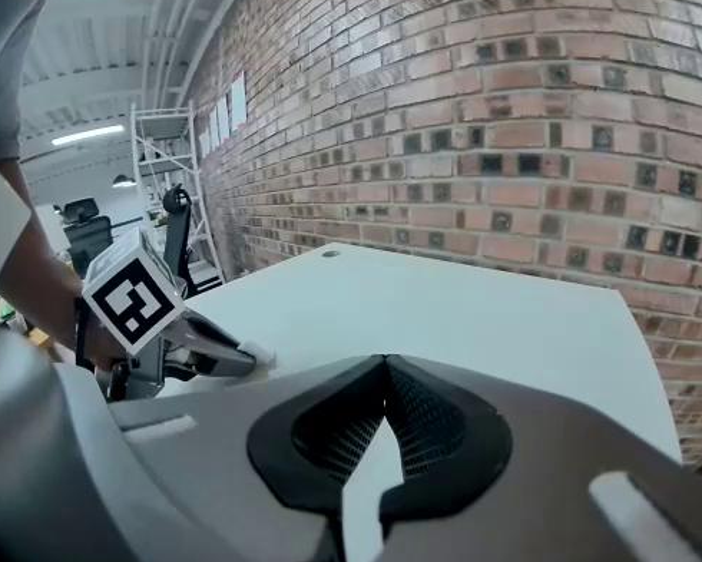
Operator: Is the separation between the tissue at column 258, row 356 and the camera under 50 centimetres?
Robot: yes
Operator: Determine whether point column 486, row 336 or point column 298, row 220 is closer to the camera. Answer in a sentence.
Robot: When point column 486, row 336 and point column 298, row 220 are compared by distance to the camera, the closer is point column 486, row 336.
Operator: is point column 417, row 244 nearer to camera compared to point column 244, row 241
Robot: yes
